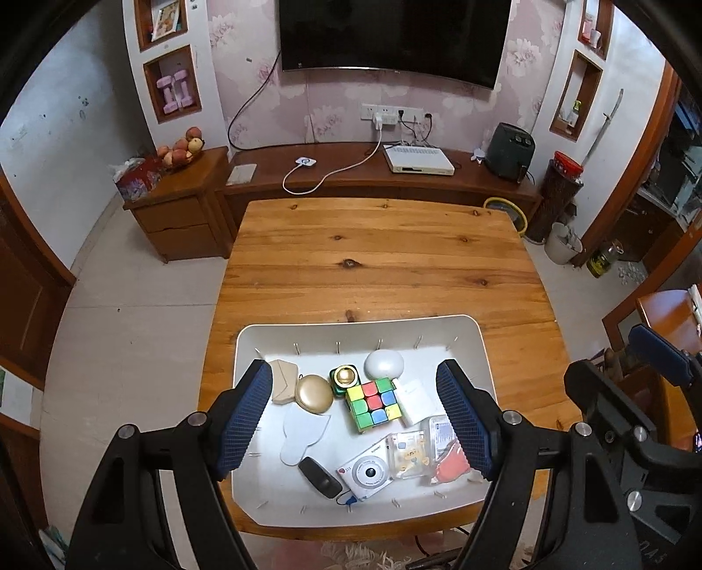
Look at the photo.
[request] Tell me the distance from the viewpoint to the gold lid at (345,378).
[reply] about 32.5 cm
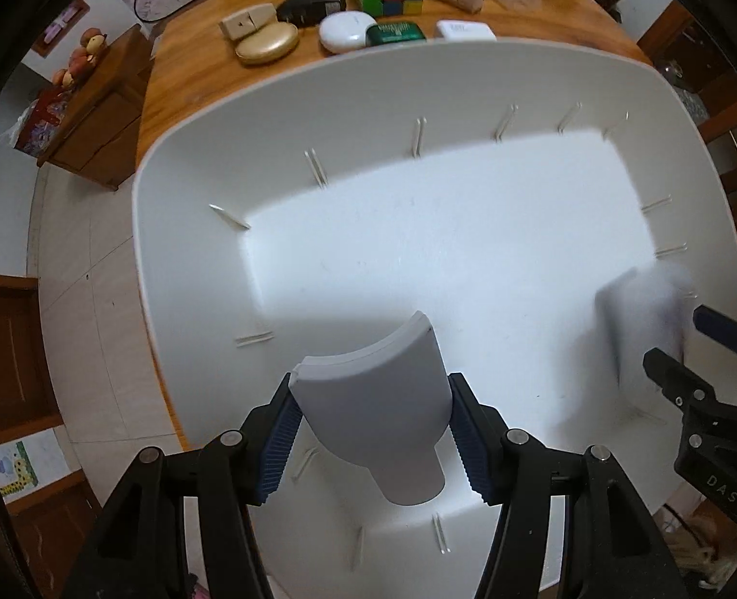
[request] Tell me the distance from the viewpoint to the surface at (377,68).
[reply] about 8.7 cm
